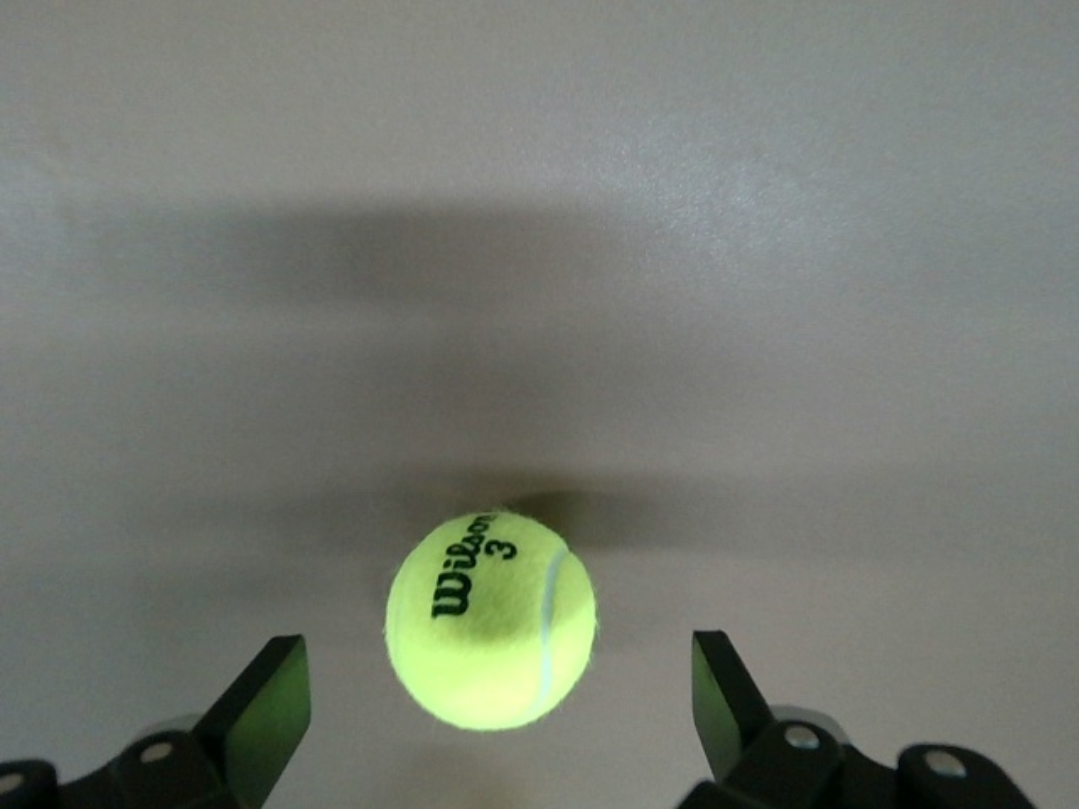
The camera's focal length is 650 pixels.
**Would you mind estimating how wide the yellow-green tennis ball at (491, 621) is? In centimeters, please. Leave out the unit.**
6.7

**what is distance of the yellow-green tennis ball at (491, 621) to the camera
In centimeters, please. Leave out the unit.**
18.7

